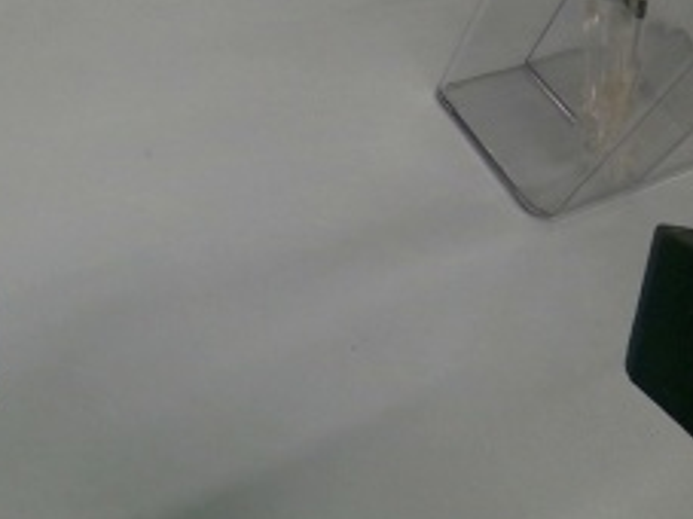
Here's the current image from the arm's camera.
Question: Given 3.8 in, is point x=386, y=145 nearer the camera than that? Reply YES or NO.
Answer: NO

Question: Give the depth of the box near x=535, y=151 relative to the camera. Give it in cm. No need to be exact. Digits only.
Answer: 22

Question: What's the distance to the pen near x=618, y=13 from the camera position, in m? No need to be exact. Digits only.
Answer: 0.17

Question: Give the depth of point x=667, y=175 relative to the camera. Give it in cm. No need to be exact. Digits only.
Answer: 23

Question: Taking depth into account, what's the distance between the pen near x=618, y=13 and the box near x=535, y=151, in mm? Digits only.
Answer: 55

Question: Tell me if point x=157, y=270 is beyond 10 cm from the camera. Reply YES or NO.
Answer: YES

